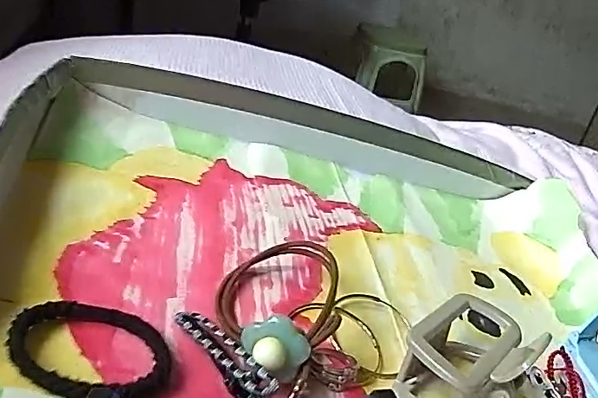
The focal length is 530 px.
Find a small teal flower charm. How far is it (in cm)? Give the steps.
Location: (277, 343)
Edge pixels: (255, 323), (299, 366)
Span in the image = √((299 − 255)² + (366 − 323)²) = 62 px
Physical span ≈ 2.2 cm
Depth = focal length × physical span ÷ span in the image = 530 × 2.2 ÷ 62 = 18.8 cm
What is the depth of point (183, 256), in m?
0.235
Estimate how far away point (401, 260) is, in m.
0.280
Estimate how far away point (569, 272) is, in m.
0.310
